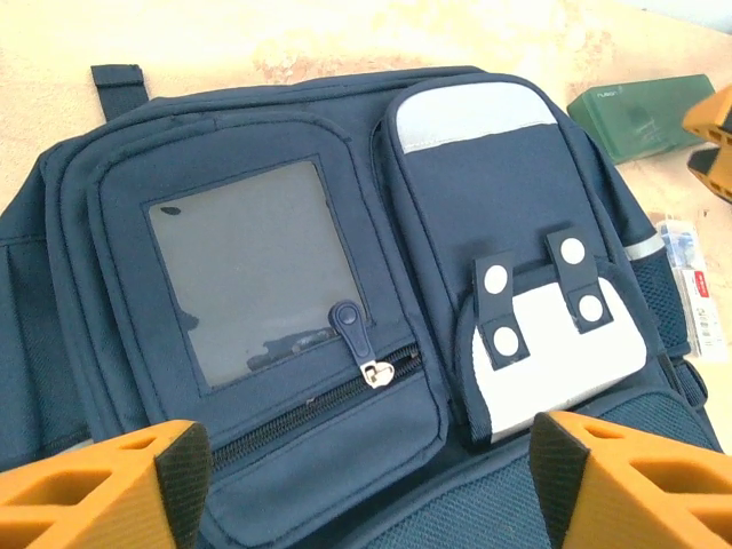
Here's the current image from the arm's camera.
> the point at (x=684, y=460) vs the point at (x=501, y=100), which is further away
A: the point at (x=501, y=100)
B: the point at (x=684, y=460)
A
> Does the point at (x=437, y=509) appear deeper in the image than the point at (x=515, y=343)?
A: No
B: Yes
A
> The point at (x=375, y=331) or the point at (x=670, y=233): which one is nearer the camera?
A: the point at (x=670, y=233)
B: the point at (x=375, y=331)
B
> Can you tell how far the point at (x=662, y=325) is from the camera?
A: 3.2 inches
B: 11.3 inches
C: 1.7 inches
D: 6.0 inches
B
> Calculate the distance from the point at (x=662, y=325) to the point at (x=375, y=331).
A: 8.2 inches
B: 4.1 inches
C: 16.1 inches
A
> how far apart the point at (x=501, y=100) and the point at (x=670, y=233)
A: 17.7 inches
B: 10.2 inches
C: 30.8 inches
B
